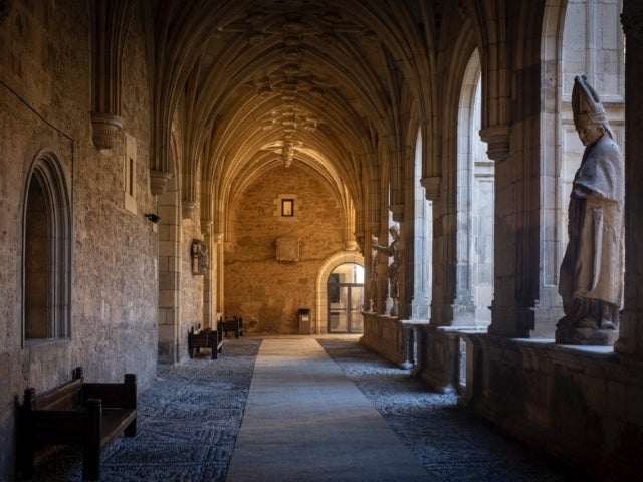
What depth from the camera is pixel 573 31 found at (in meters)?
6.54

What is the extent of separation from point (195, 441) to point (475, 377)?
2.76 m

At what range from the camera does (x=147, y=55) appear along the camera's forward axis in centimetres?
1003

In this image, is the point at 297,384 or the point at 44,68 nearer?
the point at 44,68

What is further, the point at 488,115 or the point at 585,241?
the point at 488,115

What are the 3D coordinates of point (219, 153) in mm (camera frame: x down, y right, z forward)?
(-2078, -2411, 17937)

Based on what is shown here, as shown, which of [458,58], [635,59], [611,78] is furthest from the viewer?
[458,58]

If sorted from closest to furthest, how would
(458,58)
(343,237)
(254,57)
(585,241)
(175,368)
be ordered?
(585,241) < (458,58) < (175,368) < (254,57) < (343,237)

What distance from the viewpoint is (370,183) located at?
16.7 m

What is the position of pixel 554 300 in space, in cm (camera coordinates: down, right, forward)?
(48, 186, 606)

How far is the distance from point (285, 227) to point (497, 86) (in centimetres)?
1895

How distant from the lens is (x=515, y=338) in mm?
6027

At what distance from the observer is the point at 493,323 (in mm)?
6840

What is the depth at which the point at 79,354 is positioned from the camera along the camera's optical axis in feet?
20.5

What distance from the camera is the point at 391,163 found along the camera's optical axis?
44.0ft

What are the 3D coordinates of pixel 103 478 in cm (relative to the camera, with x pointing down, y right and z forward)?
(144, -132, 460)

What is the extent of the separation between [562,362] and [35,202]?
13.1 feet

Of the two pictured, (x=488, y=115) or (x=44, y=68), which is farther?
(x=488, y=115)

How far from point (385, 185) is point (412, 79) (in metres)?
5.53

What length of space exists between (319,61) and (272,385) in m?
7.58

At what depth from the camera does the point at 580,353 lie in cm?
458

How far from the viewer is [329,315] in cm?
2495

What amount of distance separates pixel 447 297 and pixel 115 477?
214 inches
